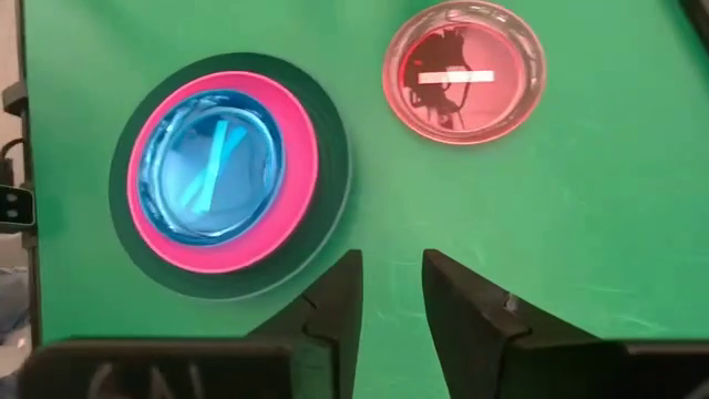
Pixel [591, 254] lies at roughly 314 millimetres from the camera.
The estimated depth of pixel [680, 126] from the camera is 328 millimetres.
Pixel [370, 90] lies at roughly 374 millimetres from the camera.
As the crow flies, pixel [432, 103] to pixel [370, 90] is 66 millimetres.
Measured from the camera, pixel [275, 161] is 329 millimetres away.
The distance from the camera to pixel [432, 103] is 358 millimetres.
